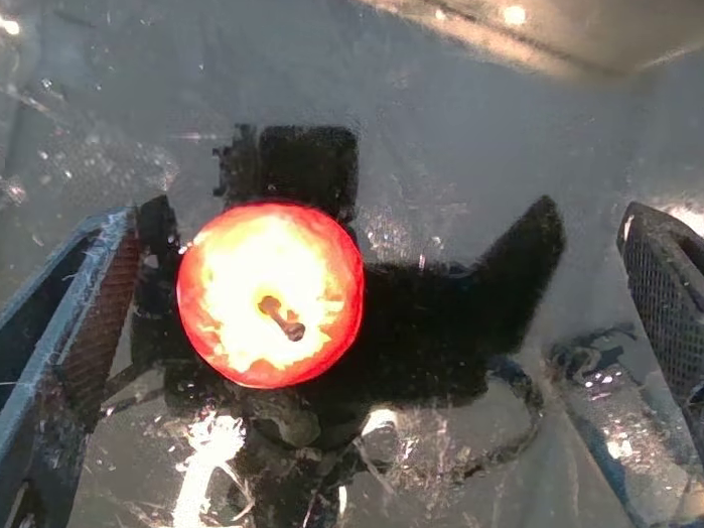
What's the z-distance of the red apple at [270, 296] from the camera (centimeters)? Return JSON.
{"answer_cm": 11.1}
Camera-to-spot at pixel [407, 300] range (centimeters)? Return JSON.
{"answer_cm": 14.4}
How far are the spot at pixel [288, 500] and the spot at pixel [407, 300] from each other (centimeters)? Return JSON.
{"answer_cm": 5.2}
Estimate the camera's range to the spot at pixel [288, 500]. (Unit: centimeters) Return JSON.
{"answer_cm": 14.6}
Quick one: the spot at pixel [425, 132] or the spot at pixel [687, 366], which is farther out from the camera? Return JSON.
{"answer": "spot at pixel [425, 132]"}
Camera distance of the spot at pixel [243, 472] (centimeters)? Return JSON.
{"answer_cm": 14.4}
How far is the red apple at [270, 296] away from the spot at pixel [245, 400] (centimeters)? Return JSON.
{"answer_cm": 4.1}
